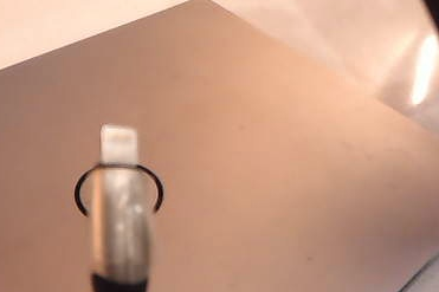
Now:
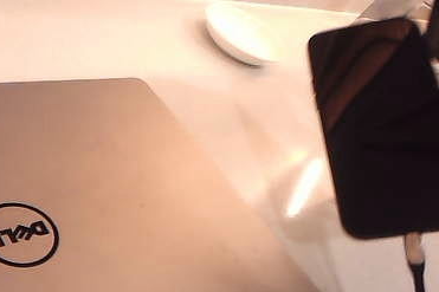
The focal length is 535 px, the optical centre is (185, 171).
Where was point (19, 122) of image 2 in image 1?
[88, 80]
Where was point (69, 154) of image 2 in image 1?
[148, 97]
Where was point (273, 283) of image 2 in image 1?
[421, 169]
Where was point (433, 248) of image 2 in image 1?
out of view
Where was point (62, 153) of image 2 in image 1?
[141, 98]
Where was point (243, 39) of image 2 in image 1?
out of view
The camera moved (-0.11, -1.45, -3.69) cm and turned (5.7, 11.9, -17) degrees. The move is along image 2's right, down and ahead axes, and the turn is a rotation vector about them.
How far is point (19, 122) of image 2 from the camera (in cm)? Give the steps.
Same point in image 1: (88, 80)
Lens distortion: small
With the camera's turn undone = (88, 80) rotated by (-5.7, -11.9, 17) degrees = (-4, 88)
Shift in y = 88 - 122 = -34 px
Pixels from centre = 88 - 171 = -83 px
Depth = (focal length * move down - pixels from centre * move ahead) / shift = (535 * (-1.45) - (-83) * (-3.69)) / (-34) = (-775.75 - 306.27) / (-34) = -1082.02 / (-34) = 31.8 cm
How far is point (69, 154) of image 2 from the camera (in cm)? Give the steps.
Same point in image 1: (148, 97)
Lens distortion: small
With the camera's turn undone = (148, 97) rotated by (-5.7, -11.9, 17) degrees = (52, 124)
Shift in y = 124 - 154 = -30 px
Pixels from centre = 124 - 171 = -47 px
Depth = (focal length * move down - pixels from centre * move ahead) / shift = (535 * (-1.45) - (-47) * (-3.69)) / (-30) = (-775.75 - 173.43) / (-30) = -949.18 / (-30) = 31.6 cm
